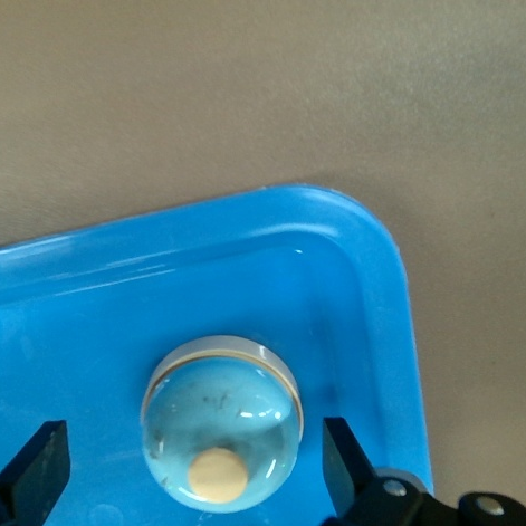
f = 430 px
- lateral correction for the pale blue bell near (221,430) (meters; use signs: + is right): 0.010
